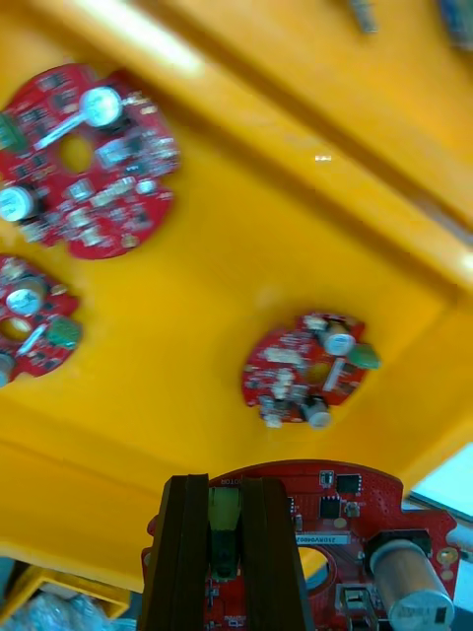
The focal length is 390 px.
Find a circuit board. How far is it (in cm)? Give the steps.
Position in the image: (122, 195)
Edge pixels: (89, 67), (89, 257)
Span in the image = 257 - 67 = 190 px
Actual span ≈ 9.1 cm
Depth = focal length × actual span / span in the image = 390 × 9.1 / 190 = 18.7 cm
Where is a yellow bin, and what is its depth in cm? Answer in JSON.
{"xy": [253, 224], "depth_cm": 21.8}
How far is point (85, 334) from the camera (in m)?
0.248
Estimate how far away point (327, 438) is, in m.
0.295
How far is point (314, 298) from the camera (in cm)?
24.1
